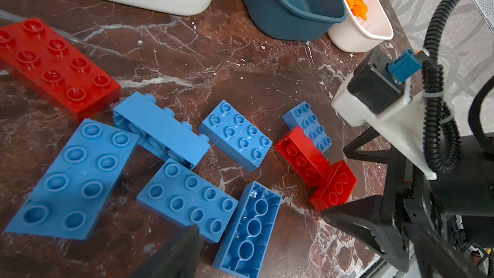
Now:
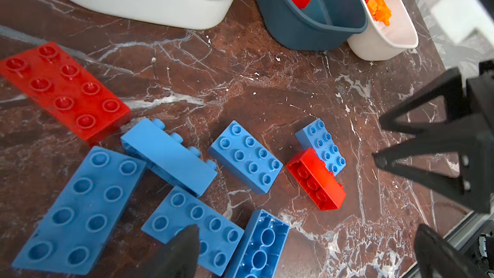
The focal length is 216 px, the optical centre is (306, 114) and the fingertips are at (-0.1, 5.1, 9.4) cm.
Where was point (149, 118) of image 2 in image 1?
[140, 92]
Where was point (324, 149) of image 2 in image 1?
[311, 129]
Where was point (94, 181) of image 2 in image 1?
[87, 150]
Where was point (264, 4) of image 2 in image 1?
out of view
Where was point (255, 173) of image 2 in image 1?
[246, 148]
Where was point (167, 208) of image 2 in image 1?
[162, 178]
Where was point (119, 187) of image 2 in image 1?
[113, 157]
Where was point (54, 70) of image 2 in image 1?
[40, 44]
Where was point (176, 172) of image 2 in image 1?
[170, 143]
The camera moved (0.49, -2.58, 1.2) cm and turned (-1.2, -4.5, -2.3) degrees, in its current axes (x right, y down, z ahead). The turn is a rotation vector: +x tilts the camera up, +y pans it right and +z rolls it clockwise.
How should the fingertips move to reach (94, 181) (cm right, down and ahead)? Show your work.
Same point in image 1: (87, 150)
Lens distortion: small
Without the rotation = (87, 150) rotated by (1.2, 4.5, 2.3) degrees = (118, 135)
Parallax in y = 135 − 181 = -46 px
Pixels from centre = 135 − 114 = 21 px
Depth = (focal length × move down − pixels from centre × move ahead) ÷ parallax = (216 × (-2.58) − 21 × 1.2) ÷ (-46) = (-557.28 − 25.2) ÷ (-46) = -582.48 ÷ (-46) = 12.7 cm
Right of the camera ≈ -12.5 cm
Down from the camera ≈ 3.6 cm
Offset = (right, down, depth) − fingertips = (-12.5, 3.6, 12.7) − (-0.1, 5.1, 9.4) = (-12.4, -1.5, 3.3) cm
Between the fingers? no
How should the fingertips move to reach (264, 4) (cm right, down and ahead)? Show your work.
Same point in image 1: out of view, so can't triangulate
Depth ≈ 26.9 cm
Right of the camera ≈ -5.2 cm
Down from the camera ≈ -12.9 cm
Offset = (right, down, depth) − fingertips = (-5.2, -12.9, 26.9) − (-0.1, 5.1, 9.4) = (-5.1, -18.0, 17.5) cm
Between the fingers? no
